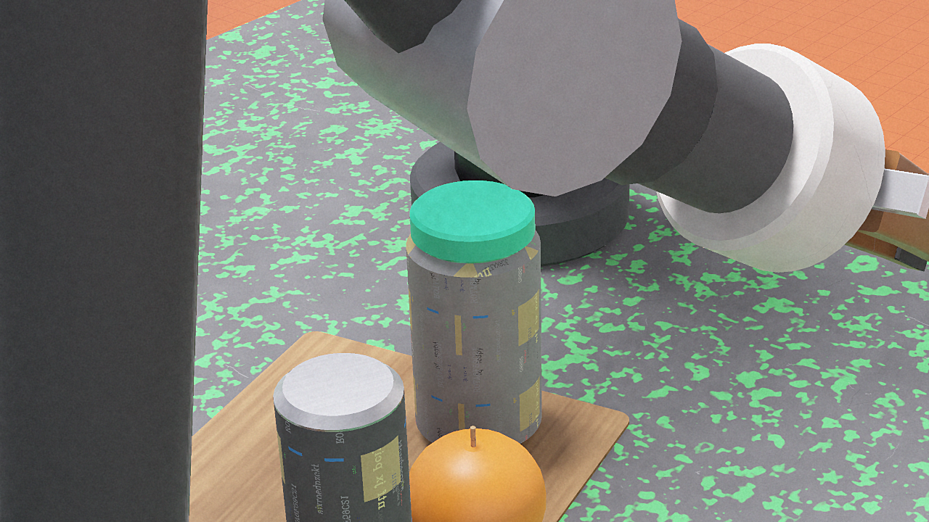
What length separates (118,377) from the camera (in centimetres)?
43.4

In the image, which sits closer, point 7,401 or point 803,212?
point 7,401

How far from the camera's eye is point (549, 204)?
101.0 cm

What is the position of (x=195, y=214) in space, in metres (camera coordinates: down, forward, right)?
(-0.012, 0.437, -0.071)

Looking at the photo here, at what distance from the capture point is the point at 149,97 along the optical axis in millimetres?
405

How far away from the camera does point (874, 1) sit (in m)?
3.298

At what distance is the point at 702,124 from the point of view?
505 mm

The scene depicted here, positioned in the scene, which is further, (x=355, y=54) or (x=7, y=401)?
(x=355, y=54)

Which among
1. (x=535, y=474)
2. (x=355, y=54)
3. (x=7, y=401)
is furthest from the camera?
(x=535, y=474)

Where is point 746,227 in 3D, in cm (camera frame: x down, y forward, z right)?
(-1.1, 55.0, 9.4)

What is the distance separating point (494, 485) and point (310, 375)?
0.113m

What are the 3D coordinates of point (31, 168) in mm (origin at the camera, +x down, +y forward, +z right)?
(-23, 408, -107)

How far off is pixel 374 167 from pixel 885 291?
360 millimetres

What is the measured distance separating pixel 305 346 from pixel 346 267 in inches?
3.71

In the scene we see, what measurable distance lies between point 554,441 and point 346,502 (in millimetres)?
211

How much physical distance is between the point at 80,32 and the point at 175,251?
0.067 m

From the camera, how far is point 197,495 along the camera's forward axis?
32.50 inches

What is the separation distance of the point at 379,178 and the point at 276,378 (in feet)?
0.810

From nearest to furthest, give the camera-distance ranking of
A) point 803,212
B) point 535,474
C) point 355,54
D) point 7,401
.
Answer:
point 7,401, point 355,54, point 803,212, point 535,474

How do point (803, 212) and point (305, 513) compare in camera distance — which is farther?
point (305, 513)

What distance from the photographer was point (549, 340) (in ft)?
3.093

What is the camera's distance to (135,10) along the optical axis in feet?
1.289

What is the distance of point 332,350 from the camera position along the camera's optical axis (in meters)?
0.937
